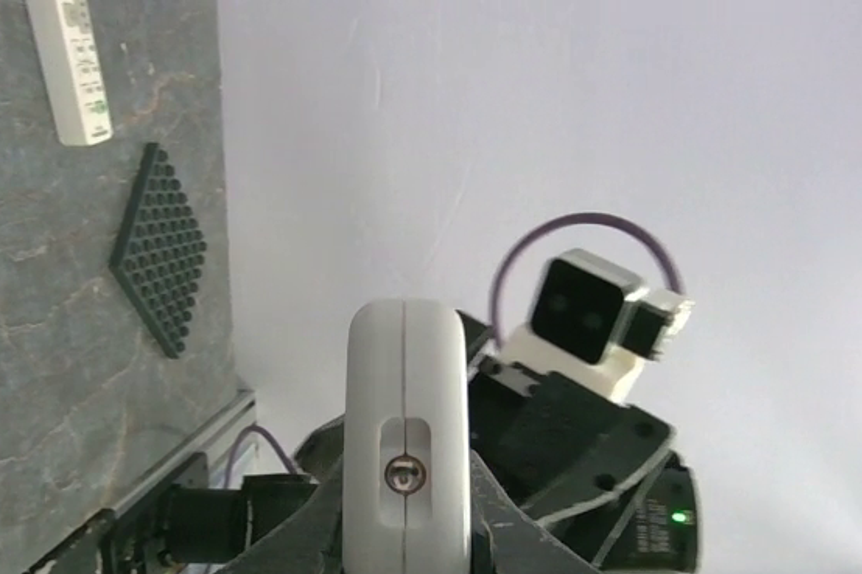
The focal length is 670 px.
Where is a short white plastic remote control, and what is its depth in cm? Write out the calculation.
Location: (72, 100)
Opposite edges: (43, 76), (98, 64)
Size in pixels = sqrt((98 - 43)**2 + (76 - 64)**2) = 56 px
Actual size ~ 3.3 cm
Distance = focal length * actual size / size in pixels = 670 * 3.3 / 56 = 39.5 cm
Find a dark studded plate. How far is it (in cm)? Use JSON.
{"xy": [159, 240], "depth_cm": 53.1}
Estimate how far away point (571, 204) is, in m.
0.795
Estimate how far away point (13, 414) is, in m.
0.368
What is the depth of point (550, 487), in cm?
23.4
